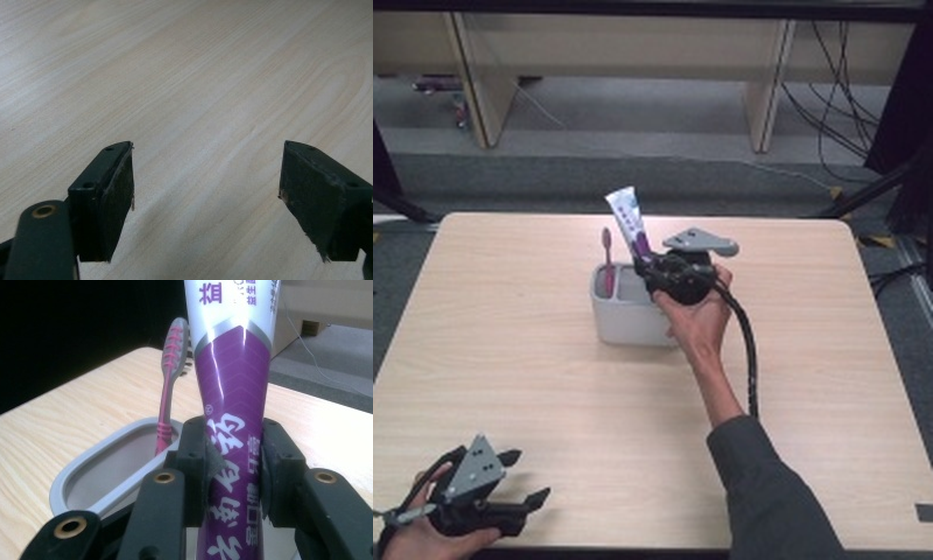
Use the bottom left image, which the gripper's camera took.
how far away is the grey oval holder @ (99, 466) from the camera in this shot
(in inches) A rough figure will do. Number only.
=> 6
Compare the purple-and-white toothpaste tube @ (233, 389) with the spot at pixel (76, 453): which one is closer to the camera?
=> purple-and-white toothpaste tube @ (233, 389)
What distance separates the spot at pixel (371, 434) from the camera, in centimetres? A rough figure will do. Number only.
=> 27
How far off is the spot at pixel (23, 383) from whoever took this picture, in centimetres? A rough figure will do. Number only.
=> 53
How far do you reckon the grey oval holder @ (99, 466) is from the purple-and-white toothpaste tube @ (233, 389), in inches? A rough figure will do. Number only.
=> 4
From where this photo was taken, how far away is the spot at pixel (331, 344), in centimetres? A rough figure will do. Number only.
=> 178
